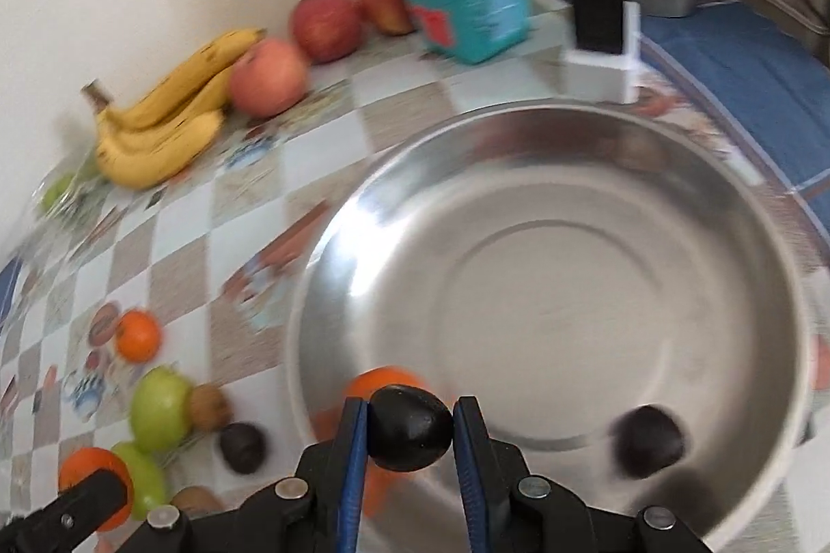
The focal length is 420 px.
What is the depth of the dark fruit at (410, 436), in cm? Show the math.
Real size ≈ 2.5 cm
Opposite edges: (410, 386), (410, 472)
Apparent size = 472 − 386 = 86 px
Depth = focal length × real size / apparent size = 420 × 2.5 / 86 = 12.2 cm
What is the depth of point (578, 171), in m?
0.204
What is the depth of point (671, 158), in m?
0.169
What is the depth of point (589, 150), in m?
0.198
